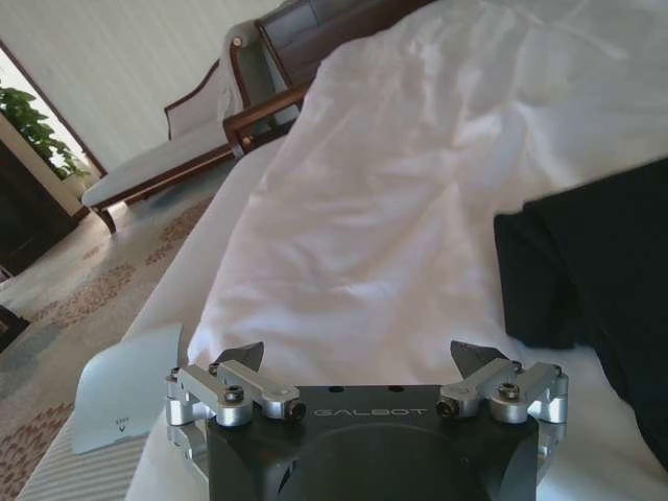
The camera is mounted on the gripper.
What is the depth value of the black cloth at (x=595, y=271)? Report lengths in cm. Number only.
21.0

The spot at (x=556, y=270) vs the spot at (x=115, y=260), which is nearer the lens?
spot at (x=556, y=270)

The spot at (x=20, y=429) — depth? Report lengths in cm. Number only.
157.4

